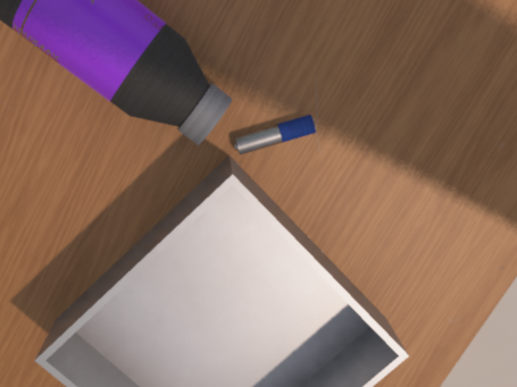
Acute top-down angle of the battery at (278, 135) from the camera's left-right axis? approx. 16 degrees
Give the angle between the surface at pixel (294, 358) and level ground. approx. 0 degrees
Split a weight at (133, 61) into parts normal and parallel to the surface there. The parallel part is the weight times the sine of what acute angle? approx. 4 degrees
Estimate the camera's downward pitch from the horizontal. approx. 76 degrees
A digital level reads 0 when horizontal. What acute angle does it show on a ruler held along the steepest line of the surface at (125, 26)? approx. 30 degrees
